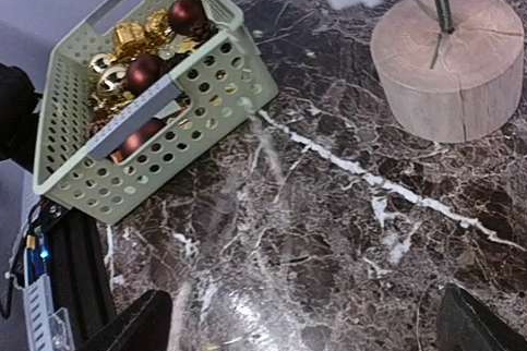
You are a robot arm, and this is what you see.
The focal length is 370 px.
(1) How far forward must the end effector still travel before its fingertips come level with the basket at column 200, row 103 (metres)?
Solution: 0.183
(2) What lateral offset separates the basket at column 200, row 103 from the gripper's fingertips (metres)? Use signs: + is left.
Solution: 0.077
